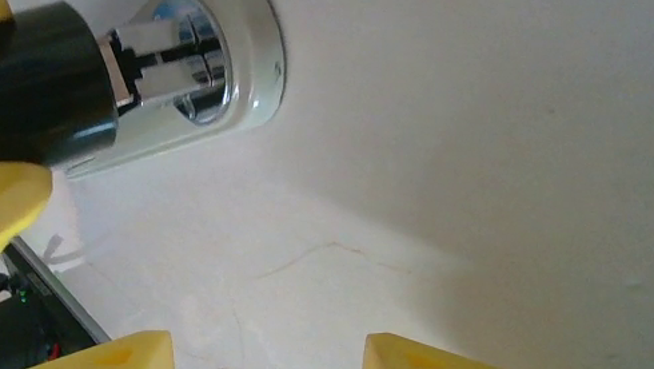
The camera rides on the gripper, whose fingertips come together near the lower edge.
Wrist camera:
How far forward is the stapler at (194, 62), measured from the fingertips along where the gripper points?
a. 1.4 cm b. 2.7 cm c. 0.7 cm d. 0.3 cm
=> b.
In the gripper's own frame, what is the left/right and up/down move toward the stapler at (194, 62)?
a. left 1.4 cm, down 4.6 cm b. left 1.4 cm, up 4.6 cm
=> b.
